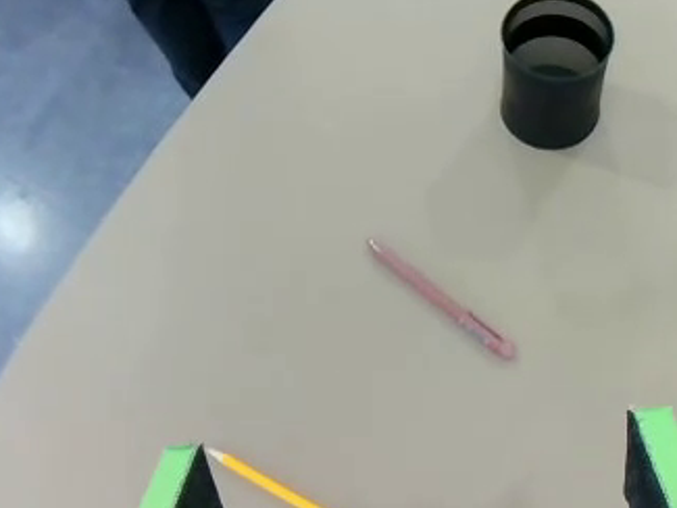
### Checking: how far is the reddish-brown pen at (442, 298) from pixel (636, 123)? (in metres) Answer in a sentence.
I'd say 0.218 meters.

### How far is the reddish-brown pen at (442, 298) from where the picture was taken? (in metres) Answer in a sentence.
It's 0.555 meters away.

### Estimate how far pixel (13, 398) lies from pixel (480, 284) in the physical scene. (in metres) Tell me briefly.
roughly 0.398 meters

